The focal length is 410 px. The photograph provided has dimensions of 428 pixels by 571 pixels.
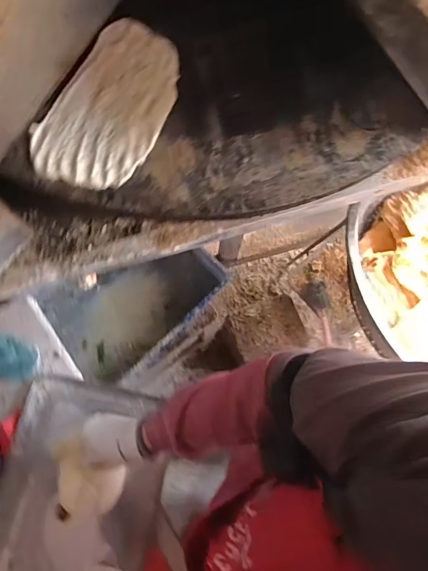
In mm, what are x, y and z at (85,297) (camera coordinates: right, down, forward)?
(-313, 30, 985)

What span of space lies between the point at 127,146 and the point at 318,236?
917mm

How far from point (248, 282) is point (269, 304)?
244 millimetres

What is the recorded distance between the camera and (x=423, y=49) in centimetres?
43.2

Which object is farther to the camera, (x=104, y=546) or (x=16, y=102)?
(x=104, y=546)

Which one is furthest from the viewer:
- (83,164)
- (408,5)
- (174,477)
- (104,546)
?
(174,477)

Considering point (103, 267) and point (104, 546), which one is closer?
point (104, 546)

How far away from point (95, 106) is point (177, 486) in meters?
1.138

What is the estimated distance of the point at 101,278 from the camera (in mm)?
1012

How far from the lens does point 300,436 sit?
1.111 feet

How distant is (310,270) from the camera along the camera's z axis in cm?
129.2

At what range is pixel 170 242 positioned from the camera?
62.9 centimetres

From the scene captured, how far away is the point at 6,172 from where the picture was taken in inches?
21.92

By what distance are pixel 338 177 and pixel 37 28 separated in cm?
42.6

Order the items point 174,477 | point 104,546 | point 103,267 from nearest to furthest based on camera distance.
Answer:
point 104,546 < point 103,267 < point 174,477

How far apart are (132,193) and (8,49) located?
0.718 ft

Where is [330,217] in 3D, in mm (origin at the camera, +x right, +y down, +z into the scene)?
(411, -237, 1425)

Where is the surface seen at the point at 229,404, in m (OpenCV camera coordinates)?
(0.016, 0.122, 0.414)

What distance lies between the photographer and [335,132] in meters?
0.612

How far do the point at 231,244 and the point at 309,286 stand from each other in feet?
0.876

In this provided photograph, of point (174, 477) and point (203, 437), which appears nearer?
point (203, 437)

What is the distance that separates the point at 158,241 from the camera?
24.85 inches

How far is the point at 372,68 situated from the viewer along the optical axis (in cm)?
59.8
